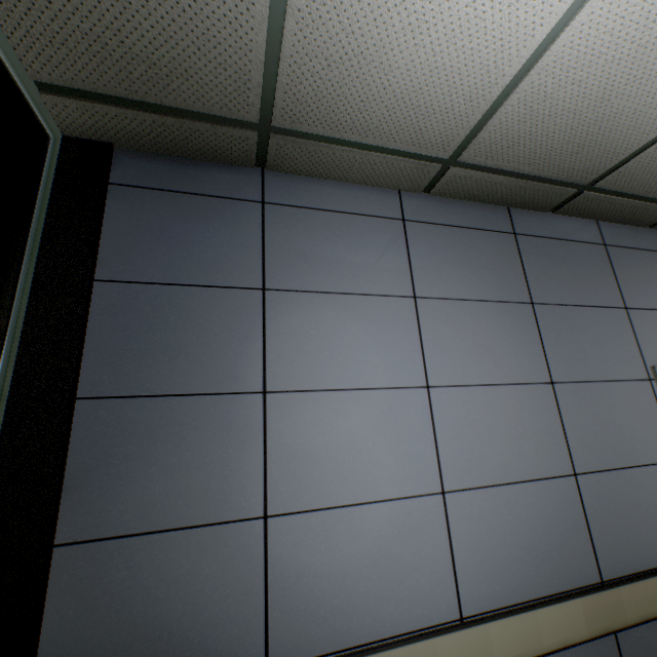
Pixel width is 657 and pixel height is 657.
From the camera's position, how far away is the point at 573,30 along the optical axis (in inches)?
47.6

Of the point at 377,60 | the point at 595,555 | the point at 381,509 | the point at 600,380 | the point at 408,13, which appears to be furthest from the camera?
the point at 600,380

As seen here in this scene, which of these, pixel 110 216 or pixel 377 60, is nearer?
pixel 377 60

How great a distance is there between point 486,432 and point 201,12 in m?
2.08

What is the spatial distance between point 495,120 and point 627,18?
0.49 meters

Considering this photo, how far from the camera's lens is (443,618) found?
137cm

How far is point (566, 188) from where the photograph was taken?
2.08 meters

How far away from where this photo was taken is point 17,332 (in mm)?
1214

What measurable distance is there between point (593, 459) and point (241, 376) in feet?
6.41

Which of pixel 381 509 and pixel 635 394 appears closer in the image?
pixel 381 509

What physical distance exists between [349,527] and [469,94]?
6.30ft

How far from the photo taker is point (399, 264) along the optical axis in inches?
72.2

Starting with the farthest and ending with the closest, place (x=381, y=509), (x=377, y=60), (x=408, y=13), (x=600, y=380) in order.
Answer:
(x=600, y=380), (x=381, y=509), (x=377, y=60), (x=408, y=13)

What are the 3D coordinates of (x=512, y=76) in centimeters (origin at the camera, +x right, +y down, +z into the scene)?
(76, -104, 136)

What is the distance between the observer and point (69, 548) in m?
1.11

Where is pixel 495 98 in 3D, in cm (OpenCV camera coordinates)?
(74, -102, 145)

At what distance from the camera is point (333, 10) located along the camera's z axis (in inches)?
43.6

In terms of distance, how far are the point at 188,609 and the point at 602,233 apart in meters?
3.27

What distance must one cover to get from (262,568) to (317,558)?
0.22 metres

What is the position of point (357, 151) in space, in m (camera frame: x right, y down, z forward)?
(0.15, -0.91, 1.69)

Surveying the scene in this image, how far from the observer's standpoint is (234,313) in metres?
1.50

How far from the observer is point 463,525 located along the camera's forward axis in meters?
1.51

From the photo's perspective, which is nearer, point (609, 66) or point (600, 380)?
point (609, 66)
